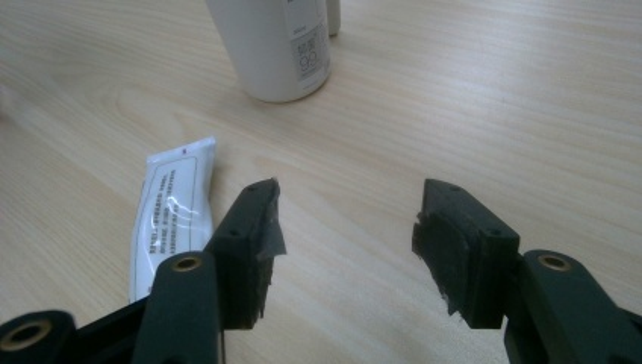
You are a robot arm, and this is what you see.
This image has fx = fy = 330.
Q1. I want to know how far pixel (34, 258) is from the camera.
A1. 18.7 centimetres.

Q2. Say whether pixel (461, 56) is located less than 18 centimetres from the camera that shot this.
A2. No.

Q3. Which of these two is further from the camera: pixel (134, 328), pixel (280, 23)?
A3. Pixel (280, 23).

Q4. Of the two, pixel (497, 301) and pixel (88, 220), which one is farther back?
A4. Pixel (88, 220).

Q5. Between pixel (280, 23) and pixel (34, 258), how far is it?
A5. 19.5 centimetres.

